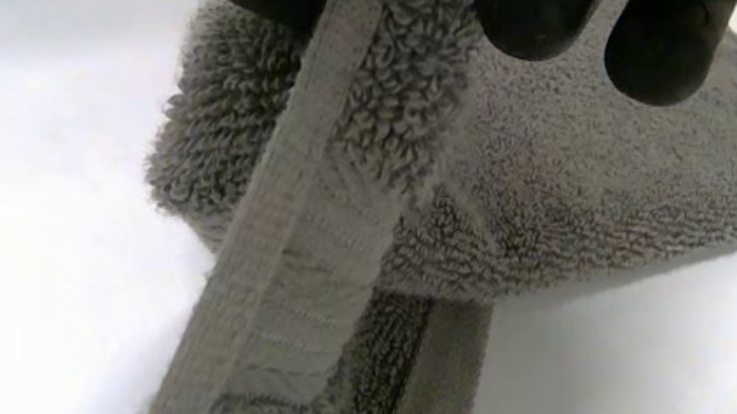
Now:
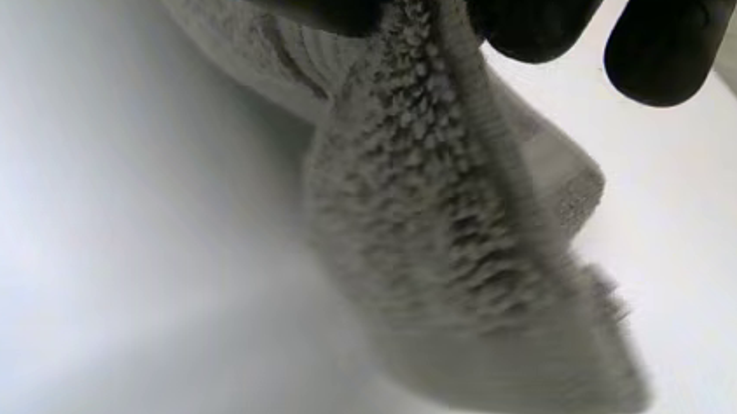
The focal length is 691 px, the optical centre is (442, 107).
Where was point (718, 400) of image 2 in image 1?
out of view
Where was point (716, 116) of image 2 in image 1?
out of view
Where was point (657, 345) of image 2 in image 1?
out of view
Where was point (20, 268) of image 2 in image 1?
out of view
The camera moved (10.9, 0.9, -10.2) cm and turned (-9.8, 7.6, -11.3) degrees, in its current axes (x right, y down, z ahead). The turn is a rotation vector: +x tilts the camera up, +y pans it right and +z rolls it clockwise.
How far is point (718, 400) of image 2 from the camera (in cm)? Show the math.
In image 1: out of view, so can't triangulate
Estimated depth ~ 39.5 cm
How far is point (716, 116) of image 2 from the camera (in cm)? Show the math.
In image 1: out of view, so can't triangulate
Estimated depth ~ 64.3 cm
